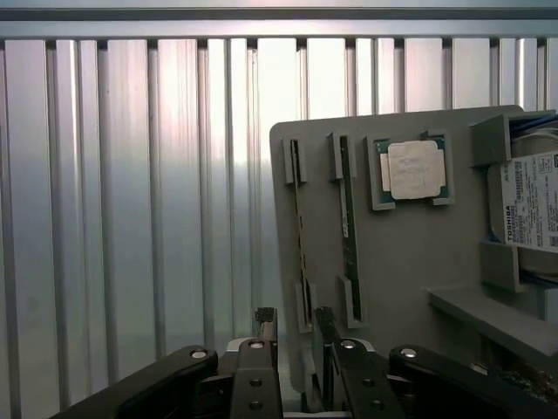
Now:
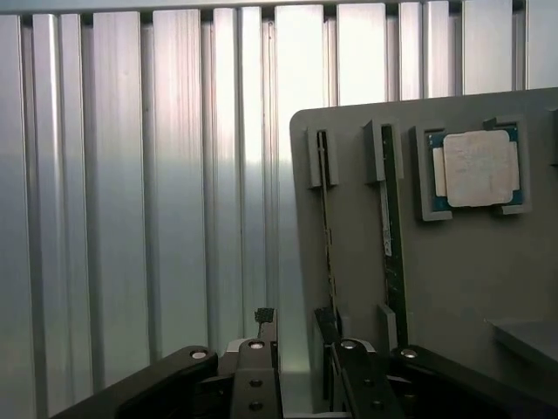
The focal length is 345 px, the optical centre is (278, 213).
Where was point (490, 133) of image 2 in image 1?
[423, 143]
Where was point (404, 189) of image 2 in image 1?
[358, 185]
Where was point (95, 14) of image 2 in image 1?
[109, 41]
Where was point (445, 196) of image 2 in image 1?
[389, 191]
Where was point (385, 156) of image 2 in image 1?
[343, 160]
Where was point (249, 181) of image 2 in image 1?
[237, 179]
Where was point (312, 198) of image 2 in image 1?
[287, 192]
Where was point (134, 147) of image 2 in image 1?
[142, 150]
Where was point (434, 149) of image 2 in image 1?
[381, 155]
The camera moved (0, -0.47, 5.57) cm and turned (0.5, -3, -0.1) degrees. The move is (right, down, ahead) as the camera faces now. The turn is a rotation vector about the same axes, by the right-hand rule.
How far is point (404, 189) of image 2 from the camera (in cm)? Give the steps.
In image 1: (358, 185)
Lens distortion: small
Corrected for the turn = (358, 185) rotated by (-0.5, 3, 0.1) degrees = (377, 188)
Disparity in x = 377 - 404 = -27 px
Pixels from centre = 377 - 278 = 99 px
Depth = (focal length · move right - pixels from centre · move ahead) / disparity = (345 · 0 - 99 · 5.57) / (-27) = (0 - 551.43) / (-27) = -551.43 / (-27) = 20.4 cm
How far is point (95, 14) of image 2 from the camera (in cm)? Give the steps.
In image 1: (109, 41)
Lens distortion: small
Corrected for the turn = (109, 41) rotated by (-0.5, 3, 0.1) degrees = (132, 48)
Disparity in x = 132 - 95 = 37 px
Pixels from centre = 132 - 278 = -146 px
Depth = (focal length · move right - pixels from centre · move ahead) / disparity = (345 · 0 - (-146) · 5.57) / 37 = (0 - (-813.22)) / 37 = 813.22 / 37 = 22.0 cm
